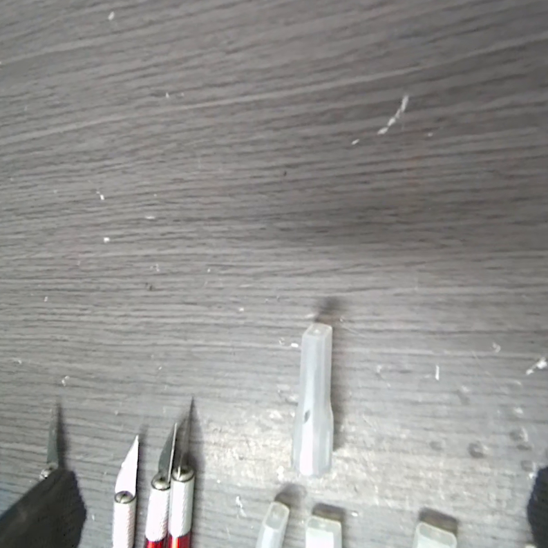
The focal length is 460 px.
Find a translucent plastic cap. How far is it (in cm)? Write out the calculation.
Position in the image: (312, 436)
Endpoints: (311, 476), (319, 323)
Size in pixels = √((319 − 311)² + (476 − 323)²) = 153 px
Actual size ≈ 4.3 cm
Distance from the camera = focal length × actual size / size in pixels = 460 × 4.3 / 153 = 12.9 cm
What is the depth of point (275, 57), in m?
0.139
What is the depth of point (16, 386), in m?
0.201
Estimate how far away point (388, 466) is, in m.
0.142
